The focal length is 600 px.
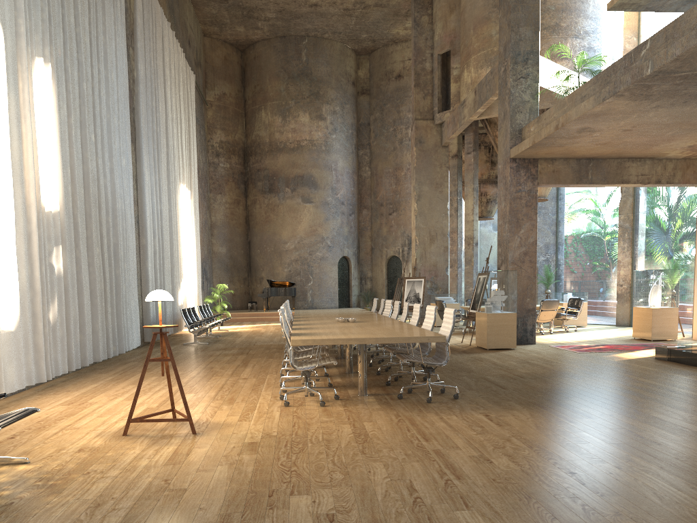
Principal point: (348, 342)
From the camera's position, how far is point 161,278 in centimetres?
1486

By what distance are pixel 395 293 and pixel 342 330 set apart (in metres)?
12.5

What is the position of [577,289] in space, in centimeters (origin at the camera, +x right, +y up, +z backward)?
(1362, 313, -3557)

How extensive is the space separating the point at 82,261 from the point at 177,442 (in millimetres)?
5549

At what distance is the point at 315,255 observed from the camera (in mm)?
25446

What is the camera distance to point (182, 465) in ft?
14.4

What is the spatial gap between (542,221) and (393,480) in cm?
1682

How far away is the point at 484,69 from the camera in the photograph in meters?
15.7

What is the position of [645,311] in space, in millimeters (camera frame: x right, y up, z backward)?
(6499, 675, -13084)

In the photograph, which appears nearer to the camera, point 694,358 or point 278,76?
point 694,358

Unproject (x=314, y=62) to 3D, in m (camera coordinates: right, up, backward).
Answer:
(-1.39, 11.56, -24.76)

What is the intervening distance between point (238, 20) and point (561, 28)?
13.4 metres

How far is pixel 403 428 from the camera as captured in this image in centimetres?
540

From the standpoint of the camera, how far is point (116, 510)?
3.51 metres

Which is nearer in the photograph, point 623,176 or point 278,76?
point 623,176

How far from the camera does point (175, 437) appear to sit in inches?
205

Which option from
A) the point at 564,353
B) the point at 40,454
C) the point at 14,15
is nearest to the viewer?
the point at 40,454

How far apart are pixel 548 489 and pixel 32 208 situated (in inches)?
282

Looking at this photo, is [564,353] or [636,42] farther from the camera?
[636,42]

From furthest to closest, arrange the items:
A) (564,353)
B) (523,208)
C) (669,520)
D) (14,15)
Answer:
(523,208) > (564,353) > (14,15) > (669,520)

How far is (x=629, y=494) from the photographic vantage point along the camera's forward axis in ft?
12.0

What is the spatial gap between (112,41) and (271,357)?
6762 millimetres

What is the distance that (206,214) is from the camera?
78.8 feet
